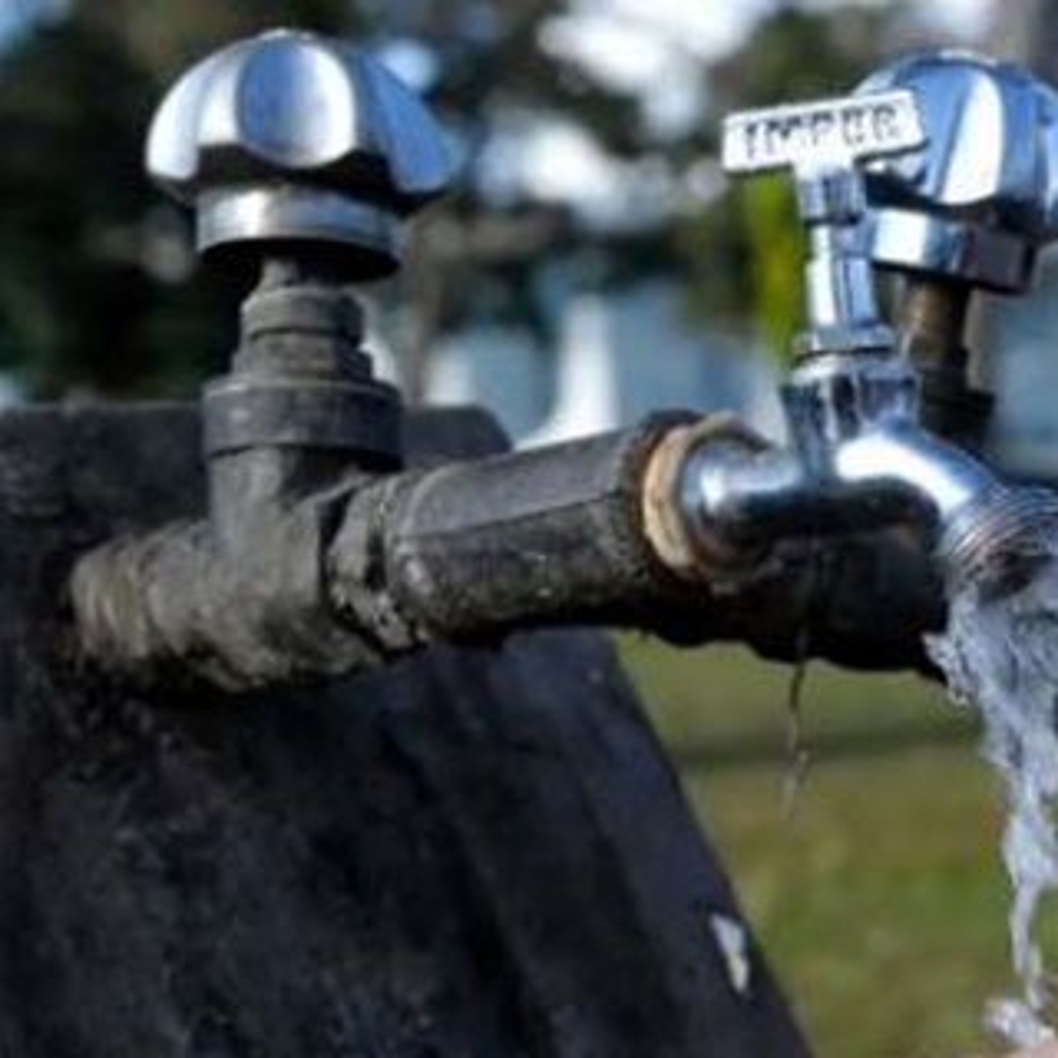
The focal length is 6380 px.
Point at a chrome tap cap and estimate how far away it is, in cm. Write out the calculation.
Position in the image: (299, 150)
Opposite edges: (153, 120), (451, 180)
Apparent size = √((451 - 153)² + (180 - 120)²) = 304 px
Real size ≈ 5.5 cm
Distance = focal length × real size / apparent size = 6380 × 5.5 / 304 = 115.4 cm
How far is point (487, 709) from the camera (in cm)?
128.6
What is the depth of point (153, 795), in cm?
118.6
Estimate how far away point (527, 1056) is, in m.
1.24
